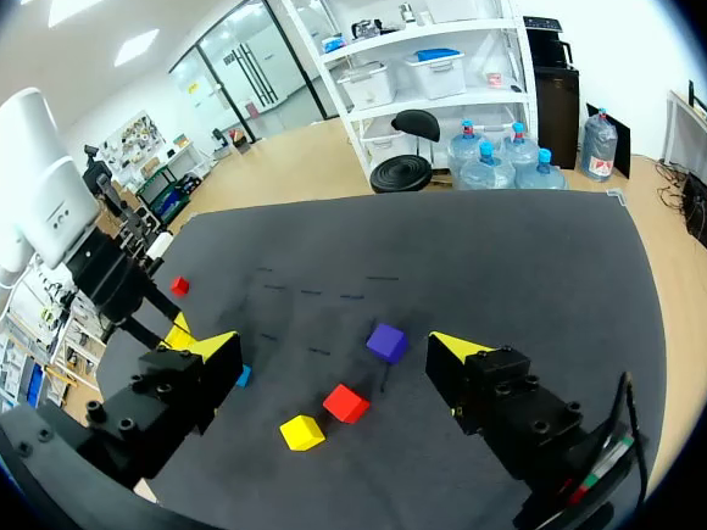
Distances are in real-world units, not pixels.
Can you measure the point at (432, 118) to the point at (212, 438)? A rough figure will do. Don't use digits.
one thousand two hundred fifty-eight millimetres
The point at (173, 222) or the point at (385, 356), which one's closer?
the point at (385, 356)
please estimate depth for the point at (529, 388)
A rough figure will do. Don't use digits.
fifty-nine millimetres
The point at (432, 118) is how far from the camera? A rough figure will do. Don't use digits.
nine hundred sixty-six millimetres
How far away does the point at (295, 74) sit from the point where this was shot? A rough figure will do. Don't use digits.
two thousand eight hundred sixteen millimetres
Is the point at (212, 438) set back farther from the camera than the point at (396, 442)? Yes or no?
yes
